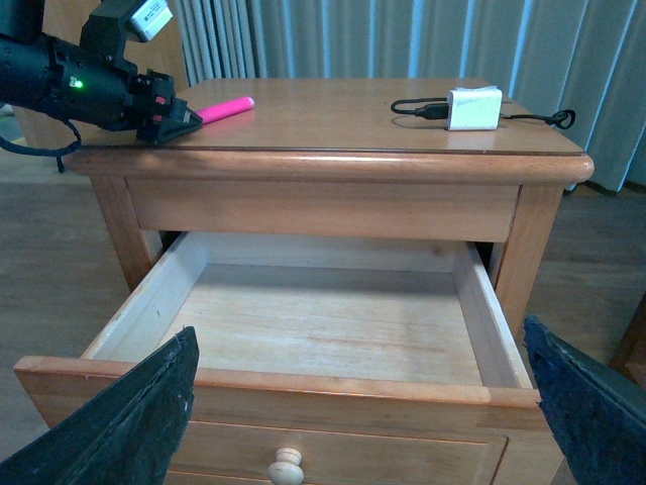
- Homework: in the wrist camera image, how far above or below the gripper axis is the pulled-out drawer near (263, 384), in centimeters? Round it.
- down by 13 centimetres
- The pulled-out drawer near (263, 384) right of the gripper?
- no
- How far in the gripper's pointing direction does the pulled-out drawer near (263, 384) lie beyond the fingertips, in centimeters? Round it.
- 10 centimetres
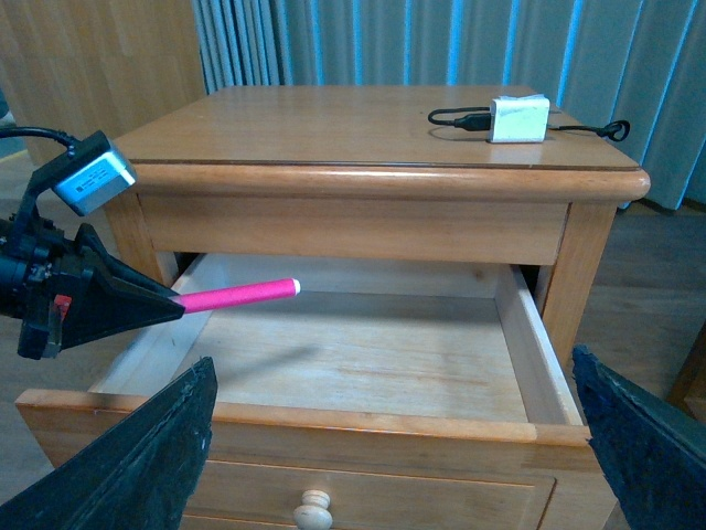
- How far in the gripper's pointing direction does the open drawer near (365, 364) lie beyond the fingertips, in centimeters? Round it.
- 26 centimetres
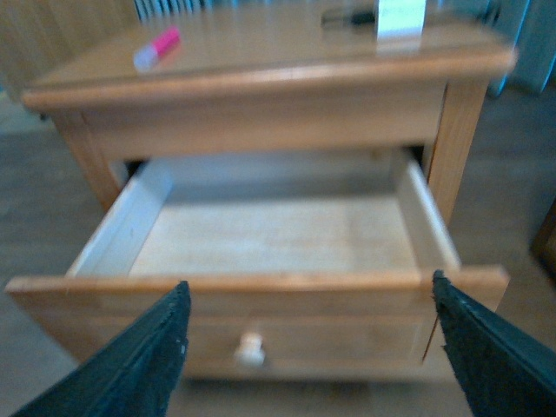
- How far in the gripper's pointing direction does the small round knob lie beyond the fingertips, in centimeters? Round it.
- 11 centimetres
